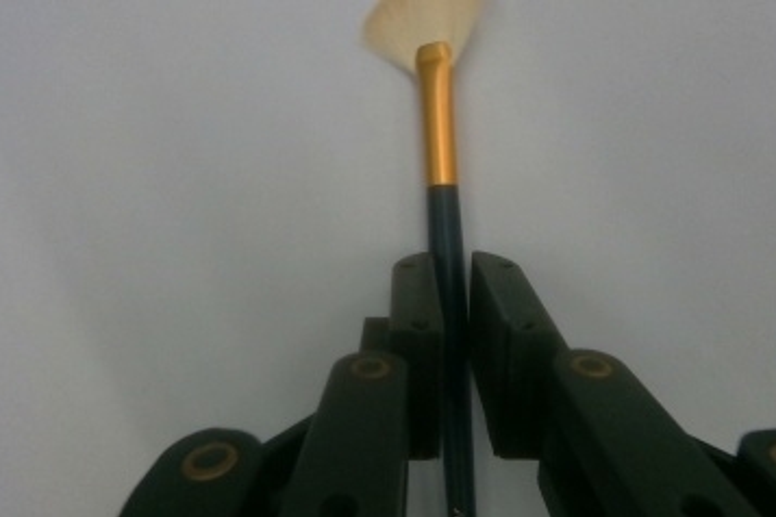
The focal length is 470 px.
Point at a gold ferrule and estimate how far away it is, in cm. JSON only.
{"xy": [433, 57], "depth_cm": 10.6}
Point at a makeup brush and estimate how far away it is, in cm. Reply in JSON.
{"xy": [416, 29], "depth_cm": 11.9}
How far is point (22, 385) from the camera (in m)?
0.115
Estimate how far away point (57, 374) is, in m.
0.115
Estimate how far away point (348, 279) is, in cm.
11.4
